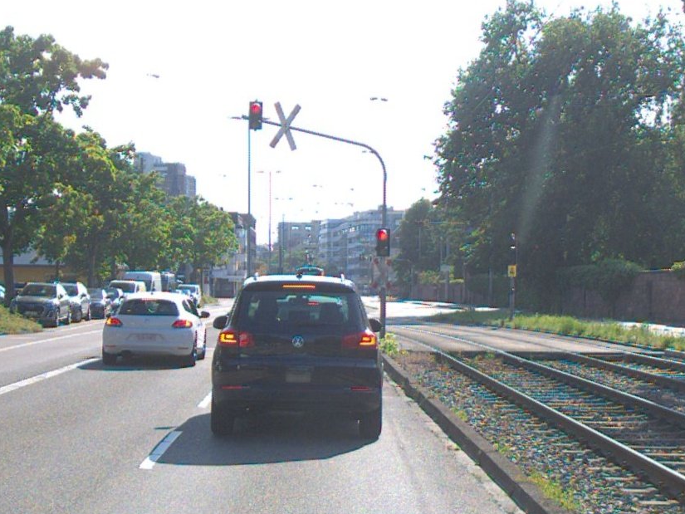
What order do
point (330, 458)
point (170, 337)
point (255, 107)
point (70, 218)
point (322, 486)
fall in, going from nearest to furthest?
point (322, 486)
point (330, 458)
point (170, 337)
point (255, 107)
point (70, 218)

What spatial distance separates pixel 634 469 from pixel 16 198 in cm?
4764

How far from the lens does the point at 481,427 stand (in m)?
14.9

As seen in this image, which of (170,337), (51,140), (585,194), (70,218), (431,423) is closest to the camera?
(431,423)

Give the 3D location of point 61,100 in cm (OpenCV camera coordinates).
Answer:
(-1232, -649, 5898)

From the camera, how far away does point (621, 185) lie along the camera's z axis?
7347 cm

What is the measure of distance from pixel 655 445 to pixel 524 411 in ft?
11.3

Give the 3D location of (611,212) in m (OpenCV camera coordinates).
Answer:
(15.10, -2.37, 75.14)

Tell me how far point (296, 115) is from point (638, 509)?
28.3m

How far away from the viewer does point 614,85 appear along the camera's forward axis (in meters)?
80.0

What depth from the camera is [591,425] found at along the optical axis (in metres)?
15.9

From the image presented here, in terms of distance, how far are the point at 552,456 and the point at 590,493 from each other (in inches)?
97.9

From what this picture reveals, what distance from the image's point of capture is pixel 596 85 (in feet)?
254

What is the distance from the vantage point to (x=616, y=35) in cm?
7938

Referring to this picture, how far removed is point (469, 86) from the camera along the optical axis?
78981 millimetres

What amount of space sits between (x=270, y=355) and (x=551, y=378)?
1152 cm

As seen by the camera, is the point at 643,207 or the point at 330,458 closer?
the point at 330,458

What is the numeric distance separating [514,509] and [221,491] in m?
2.18

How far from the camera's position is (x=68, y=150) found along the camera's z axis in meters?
61.2

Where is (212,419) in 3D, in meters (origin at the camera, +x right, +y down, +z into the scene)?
(-1.51, 1.80, 15.52)

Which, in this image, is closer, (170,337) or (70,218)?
(170,337)

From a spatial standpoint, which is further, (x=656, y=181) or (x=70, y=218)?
(x=656, y=181)

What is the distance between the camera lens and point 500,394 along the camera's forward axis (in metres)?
20.3
